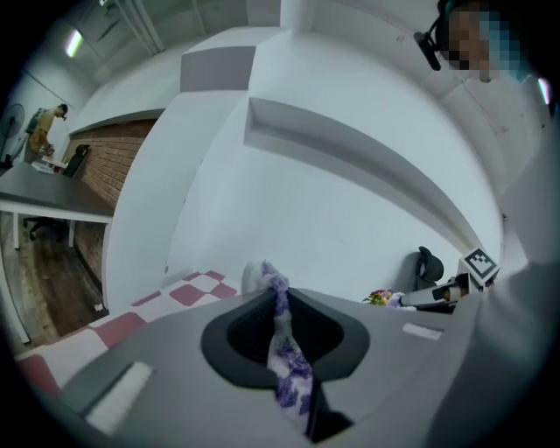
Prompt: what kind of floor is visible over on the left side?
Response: it looks like a brown wood-style floor.

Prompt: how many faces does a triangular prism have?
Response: a triangular prism has five faces.

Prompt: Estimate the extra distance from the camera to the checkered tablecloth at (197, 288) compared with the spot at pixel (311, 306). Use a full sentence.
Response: The difference in camera distance, the checkered tablecloth at (197, 288) minus the spot at pixel (311, 306), is 24.8cm.

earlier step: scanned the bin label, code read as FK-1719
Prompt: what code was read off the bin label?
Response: FK-1719

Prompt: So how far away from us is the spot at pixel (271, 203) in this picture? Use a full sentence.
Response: Along the camera's viewing axis, the spot at pixel (271, 203) is 54.3cm out.

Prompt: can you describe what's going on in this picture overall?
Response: it's a fisheye view from a gripper that seems to be holding a twisted white and purple cloth-like item. behind it there's a checkered surface, a plain white wall and a few small objects off to the right. on the left you can see another part of the room with a desk, a brick-patterned wall and a person in the background.

